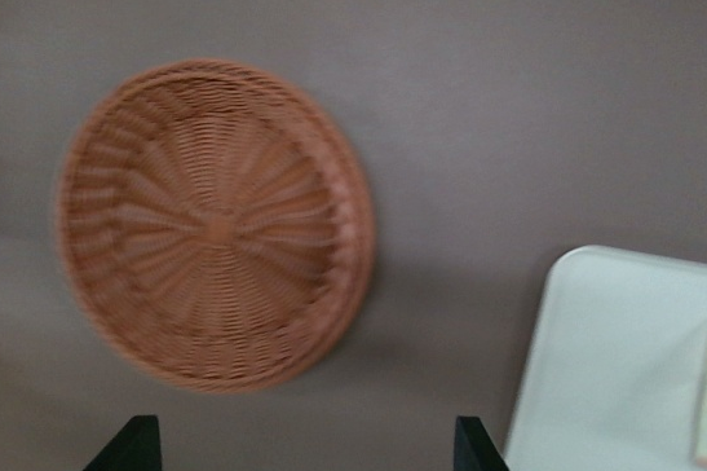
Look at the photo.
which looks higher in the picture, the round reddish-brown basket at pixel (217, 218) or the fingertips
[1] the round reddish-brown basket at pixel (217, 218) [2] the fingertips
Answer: 1
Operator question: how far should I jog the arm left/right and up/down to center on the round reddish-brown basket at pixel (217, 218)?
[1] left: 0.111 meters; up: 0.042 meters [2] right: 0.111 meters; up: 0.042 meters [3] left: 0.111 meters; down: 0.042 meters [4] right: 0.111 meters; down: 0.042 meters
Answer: 1
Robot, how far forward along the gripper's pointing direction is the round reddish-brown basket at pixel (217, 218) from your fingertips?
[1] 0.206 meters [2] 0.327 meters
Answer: 2
